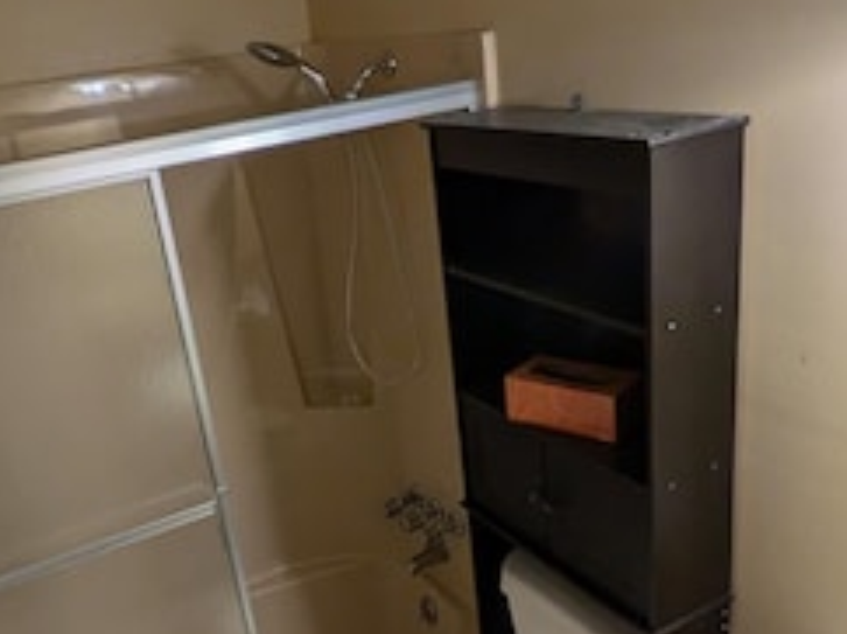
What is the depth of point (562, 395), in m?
1.469
